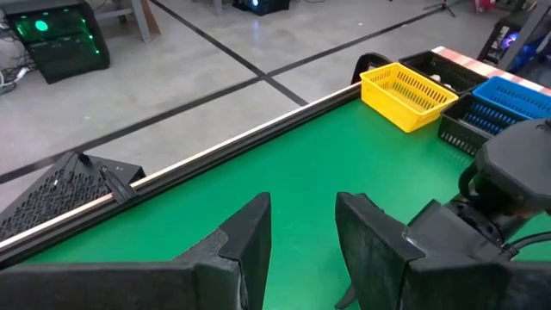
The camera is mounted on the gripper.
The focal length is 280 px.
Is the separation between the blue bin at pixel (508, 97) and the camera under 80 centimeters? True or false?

true

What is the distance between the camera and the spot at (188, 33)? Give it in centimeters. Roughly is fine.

325 centimeters

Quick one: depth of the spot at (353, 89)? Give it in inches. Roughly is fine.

24 inches

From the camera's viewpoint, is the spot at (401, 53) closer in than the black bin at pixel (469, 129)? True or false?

false

